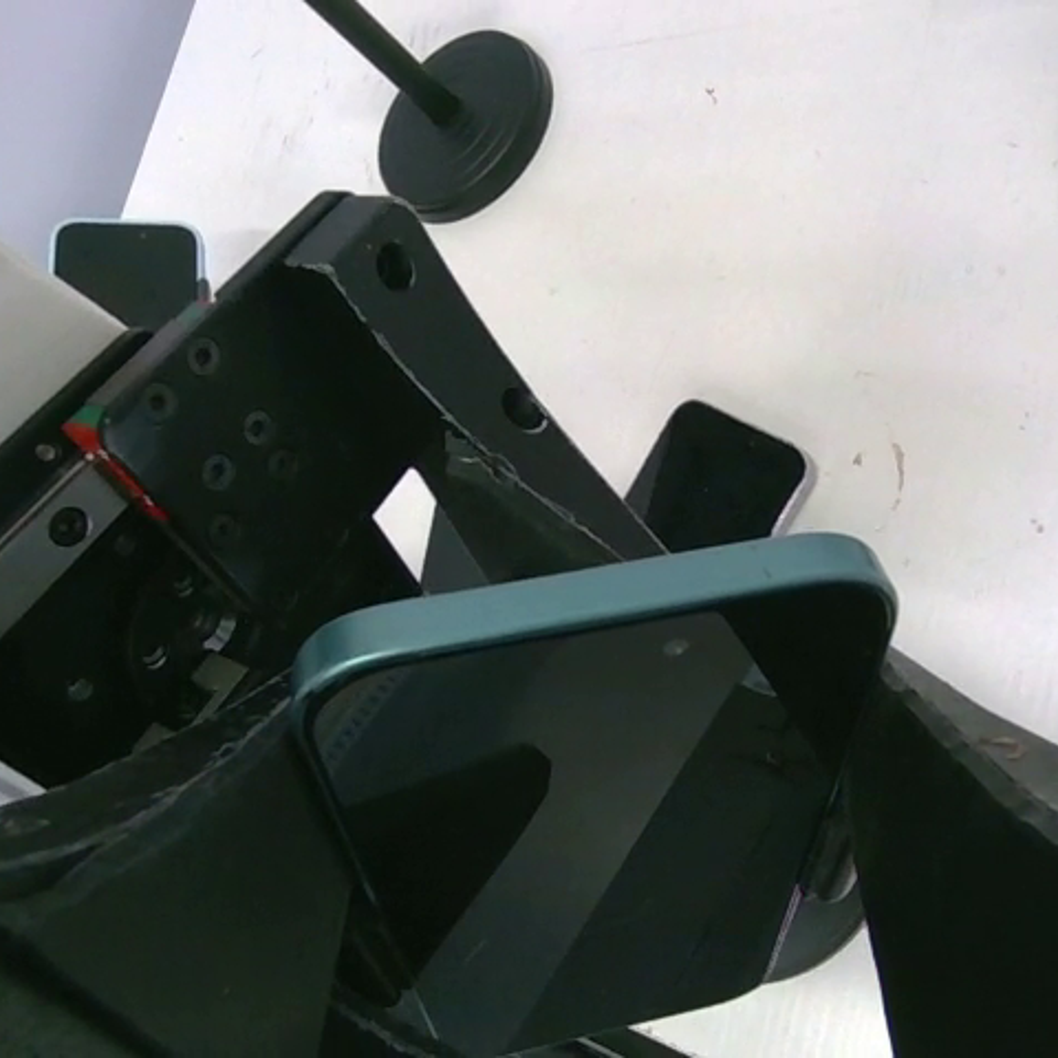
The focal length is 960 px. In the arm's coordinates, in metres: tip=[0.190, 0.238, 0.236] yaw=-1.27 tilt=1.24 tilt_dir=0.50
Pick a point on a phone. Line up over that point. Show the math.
Phone: pixel (563, 754)
Spot straight below the gripper: (941, 752)
Gap right in the image ≈ 0.009 m, ignoring height (the point only appears left of the landing spot because of the viewpoint)
Gap up in the image ≈ -0.018 m
Image right, in the arm's axes = (cos(yaw), sin(yaw)) = (cos(-1.27), sin(-1.27)) = (0.296, -0.955)
Image up, in the arm's axes = (-sin(yaw), cos(yaw)) = (0.955, 0.296)
Move = gap right * image right + gap up * image up = 0.009 * (0.296, -0.955) + (-0.018) * (0.955, 0.296) = (-0.015, -0.014) m
New position = tip + move = (0.190, 0.238) + (-0.015, -0.014) = (0.175, 0.224) m
Length of the move = sqrt((-0.015)^2 + (-0.014)^2) = 0.021 m
Lined up to begin with (within 0.02 m)? 0.021 >= 0.02, so no
